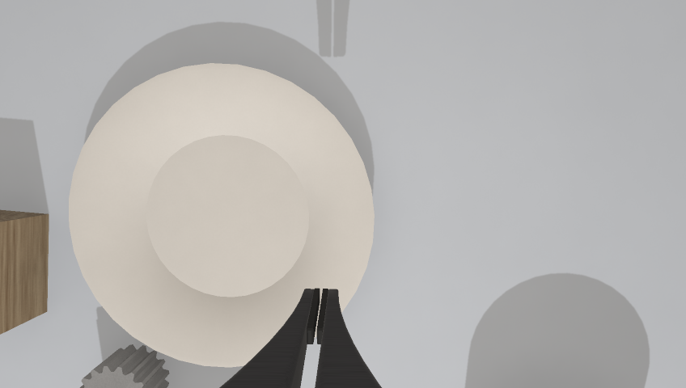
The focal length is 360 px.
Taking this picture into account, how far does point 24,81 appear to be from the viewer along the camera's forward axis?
0.20 meters

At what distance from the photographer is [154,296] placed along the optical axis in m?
0.19

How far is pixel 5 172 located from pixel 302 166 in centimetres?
16.7

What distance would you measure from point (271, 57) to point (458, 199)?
127 mm

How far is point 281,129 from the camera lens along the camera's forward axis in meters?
0.18

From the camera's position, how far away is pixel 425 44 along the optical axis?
191 millimetres

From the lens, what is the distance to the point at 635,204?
0.644 ft

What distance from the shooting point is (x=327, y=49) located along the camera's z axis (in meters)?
0.19

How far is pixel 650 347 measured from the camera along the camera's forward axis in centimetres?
20.3

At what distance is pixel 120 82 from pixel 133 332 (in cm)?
13.5

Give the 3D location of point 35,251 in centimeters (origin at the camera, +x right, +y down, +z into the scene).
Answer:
(-16.6, 3.1, 19.4)

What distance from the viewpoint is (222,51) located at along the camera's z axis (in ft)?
0.63

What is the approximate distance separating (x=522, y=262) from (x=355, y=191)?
0.10 metres

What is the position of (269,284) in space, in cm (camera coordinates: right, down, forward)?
(-4.1, 5.0, 19.8)
